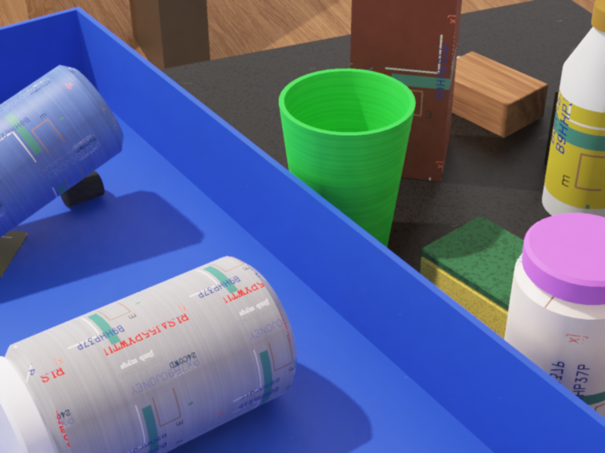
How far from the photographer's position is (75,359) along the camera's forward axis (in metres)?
0.489

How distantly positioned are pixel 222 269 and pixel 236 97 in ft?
1.144

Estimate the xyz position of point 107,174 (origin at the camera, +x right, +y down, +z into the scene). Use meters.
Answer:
(-0.144, -0.038, 0.765)

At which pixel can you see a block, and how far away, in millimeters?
(496, 95), 804 millimeters

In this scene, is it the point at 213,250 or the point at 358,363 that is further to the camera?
the point at 213,250

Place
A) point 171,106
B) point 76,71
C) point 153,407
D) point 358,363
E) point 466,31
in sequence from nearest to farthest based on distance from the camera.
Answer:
point 153,407, point 358,363, point 76,71, point 171,106, point 466,31

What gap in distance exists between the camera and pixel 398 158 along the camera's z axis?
2.072 ft

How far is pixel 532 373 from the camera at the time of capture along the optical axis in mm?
494

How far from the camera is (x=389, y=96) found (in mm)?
659

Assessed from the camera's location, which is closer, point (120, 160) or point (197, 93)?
point (120, 160)

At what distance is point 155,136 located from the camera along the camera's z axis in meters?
0.783

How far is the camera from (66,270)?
672mm

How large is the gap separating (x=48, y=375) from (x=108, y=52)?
0.384 m

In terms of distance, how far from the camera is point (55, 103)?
64.9 centimetres

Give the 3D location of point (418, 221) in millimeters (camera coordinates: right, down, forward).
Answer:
(81, -3, 720)

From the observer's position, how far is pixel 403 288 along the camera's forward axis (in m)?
0.564

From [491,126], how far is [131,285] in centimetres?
32.2

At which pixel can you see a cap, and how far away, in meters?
(84,190), 0.724 meters

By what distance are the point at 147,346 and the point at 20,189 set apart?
0.192m
